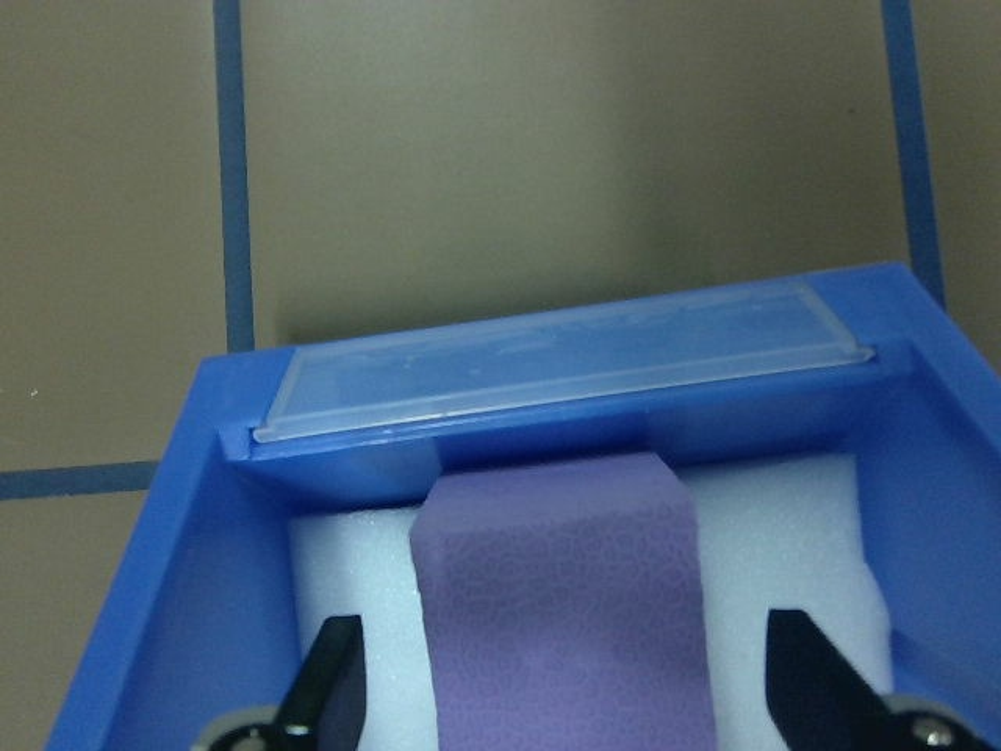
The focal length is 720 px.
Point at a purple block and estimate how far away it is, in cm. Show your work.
Location: (560, 587)
Edges: (426, 624), (702, 599)
Size in pixels = sqrt((702 - 426)^2 + (624 - 599)^2) = 277 px
Physical size: about 6.2 cm
Distance from the camera = focal length * physical size / size in pixels = 720 * 6.2 / 277 = 16.1 cm
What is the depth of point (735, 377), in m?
0.183
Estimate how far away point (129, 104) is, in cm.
27.2
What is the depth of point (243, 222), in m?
0.267
